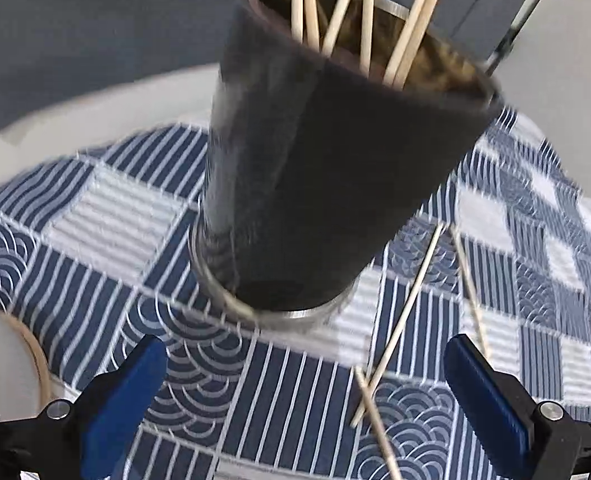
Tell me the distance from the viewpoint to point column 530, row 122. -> Around 50cm.
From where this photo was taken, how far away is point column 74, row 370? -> Roughly 15cm.
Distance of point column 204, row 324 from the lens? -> Roughly 19cm from the viewpoint.
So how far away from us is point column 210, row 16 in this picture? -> Roughly 26cm.
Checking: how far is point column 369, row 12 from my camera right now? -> About 13cm.
